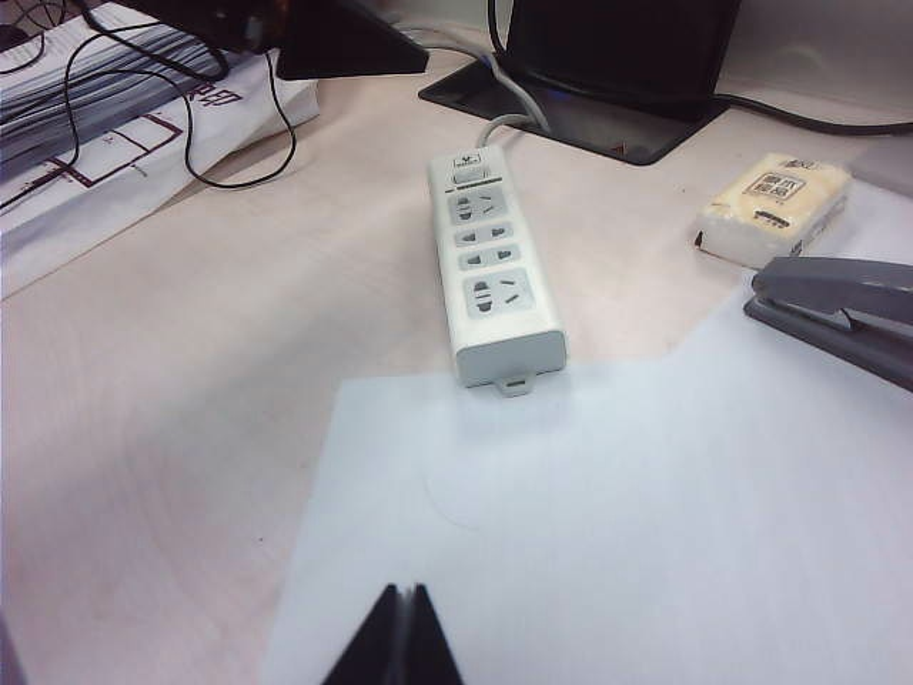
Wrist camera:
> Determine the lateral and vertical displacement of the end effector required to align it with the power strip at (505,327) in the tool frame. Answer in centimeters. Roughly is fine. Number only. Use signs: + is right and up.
[2, -8]
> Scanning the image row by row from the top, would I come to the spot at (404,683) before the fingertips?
no
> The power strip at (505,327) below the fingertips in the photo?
no
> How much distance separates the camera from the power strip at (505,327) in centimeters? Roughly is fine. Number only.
32
